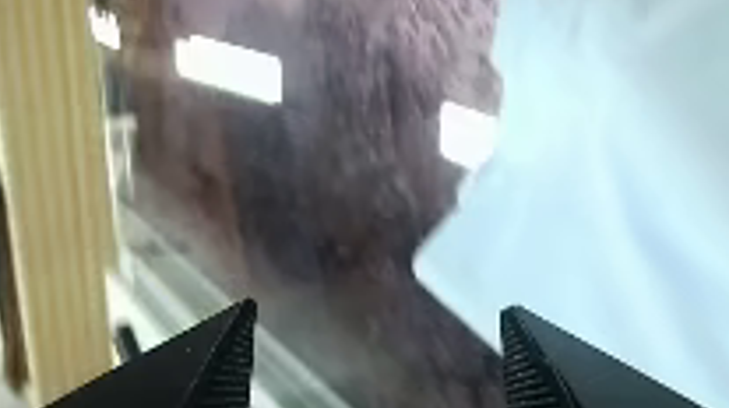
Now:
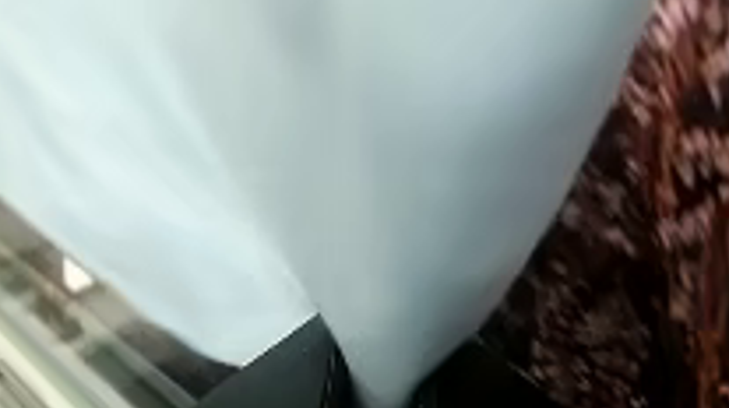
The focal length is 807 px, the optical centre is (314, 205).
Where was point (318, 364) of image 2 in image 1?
on the gripper
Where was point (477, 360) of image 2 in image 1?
on the gripper
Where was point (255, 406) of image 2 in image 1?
on the gripper
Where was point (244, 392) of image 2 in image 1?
on the gripper
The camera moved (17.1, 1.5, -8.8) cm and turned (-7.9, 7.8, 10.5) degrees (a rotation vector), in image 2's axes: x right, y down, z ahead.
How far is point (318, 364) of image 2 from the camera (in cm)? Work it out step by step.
Same point in image 1: it moves with the camera, so can't triangulate
Estimated depth ≈ 13.2 cm
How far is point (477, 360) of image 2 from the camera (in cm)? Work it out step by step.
Same point in image 1: it moves with the camera, so can't triangulate
Estimated depth ≈ 13.2 cm
